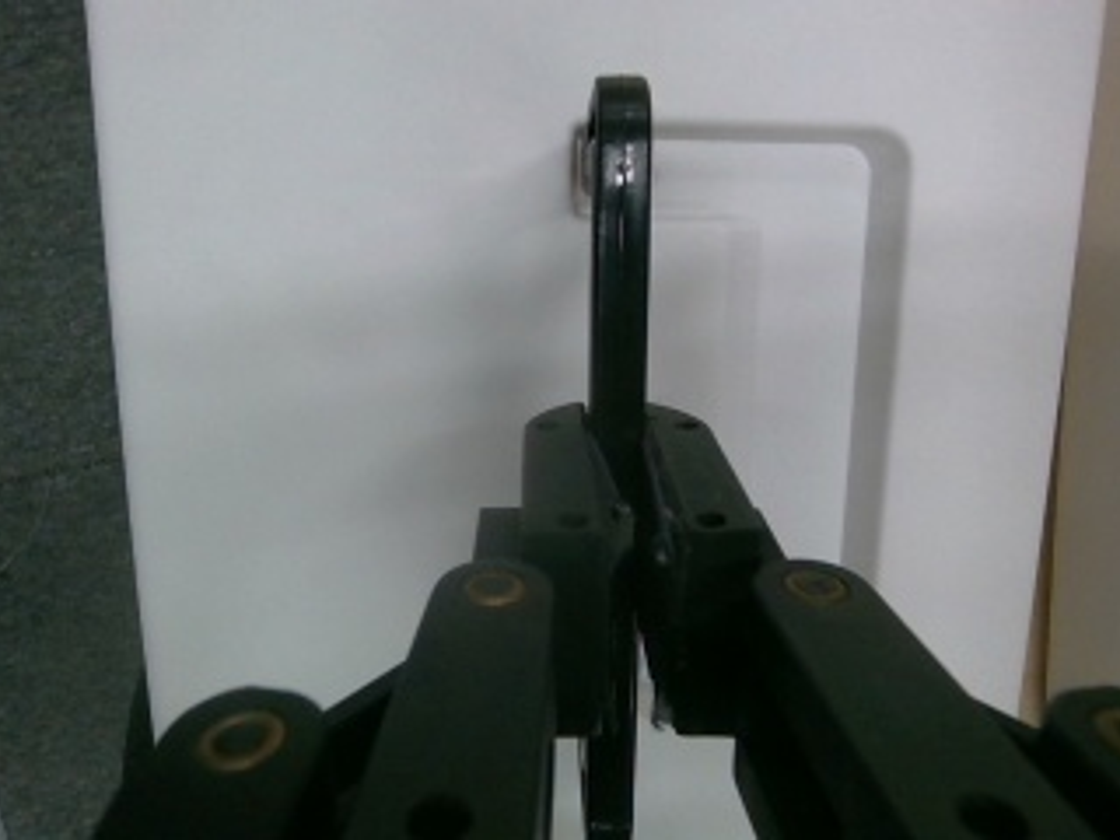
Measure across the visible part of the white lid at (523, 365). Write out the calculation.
Physical size ≈ 22.2 cm
Opposite edges: (120, 365), (1058, 365)
Apparent size = 1058 − 120 = 938 px
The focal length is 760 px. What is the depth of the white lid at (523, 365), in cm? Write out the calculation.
Depth = focal length × physical size ÷ apparent size = 760 × 22.2 ÷ 938 = 18.0 cm
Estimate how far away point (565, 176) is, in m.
0.168
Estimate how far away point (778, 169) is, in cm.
17.0
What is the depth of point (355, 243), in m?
0.169
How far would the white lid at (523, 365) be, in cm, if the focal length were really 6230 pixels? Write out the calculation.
Depth = focal length × physical size ÷ apparent size = 6230 × 22.2 ÷ 938 = 147.4 cm
